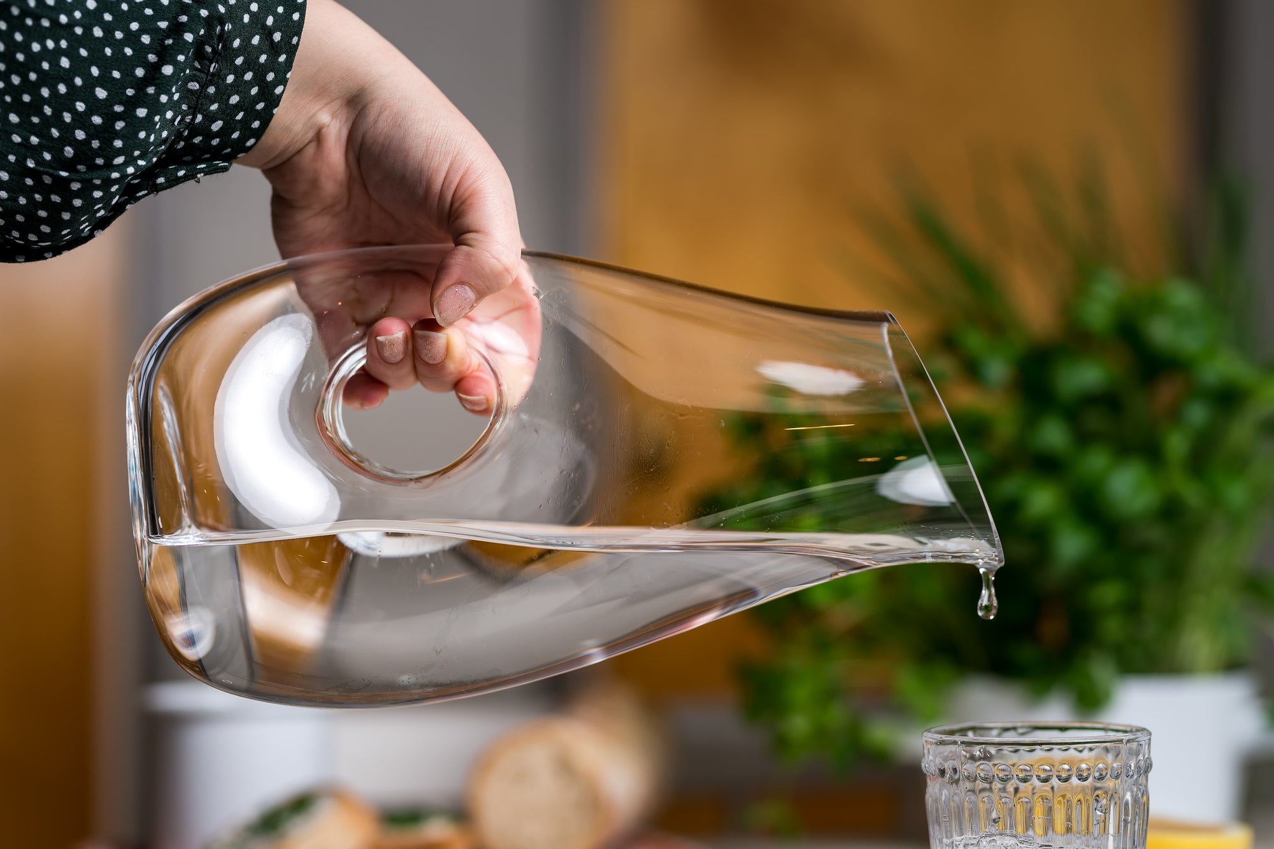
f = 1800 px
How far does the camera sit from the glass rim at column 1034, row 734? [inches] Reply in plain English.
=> Looking through the camera, the glass rim at column 1034, row 734 is about 25.7 in away.
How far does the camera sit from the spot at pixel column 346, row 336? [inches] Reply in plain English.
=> Looking through the camera, the spot at pixel column 346, row 336 is about 27.3 in away.
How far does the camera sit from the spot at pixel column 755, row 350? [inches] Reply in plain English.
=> Looking through the camera, the spot at pixel column 755, row 350 is about 26.4 in away.
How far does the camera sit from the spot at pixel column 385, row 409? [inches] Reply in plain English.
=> Looking through the camera, the spot at pixel column 385, row 409 is about 27.0 in away.
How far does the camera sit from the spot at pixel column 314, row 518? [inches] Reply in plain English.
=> Looking through the camera, the spot at pixel column 314, row 518 is about 26.1 in away.
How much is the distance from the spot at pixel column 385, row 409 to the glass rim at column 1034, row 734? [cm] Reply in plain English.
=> The distance of the spot at pixel column 385, row 409 from the glass rim at column 1034, row 734 is about 27.0 cm.
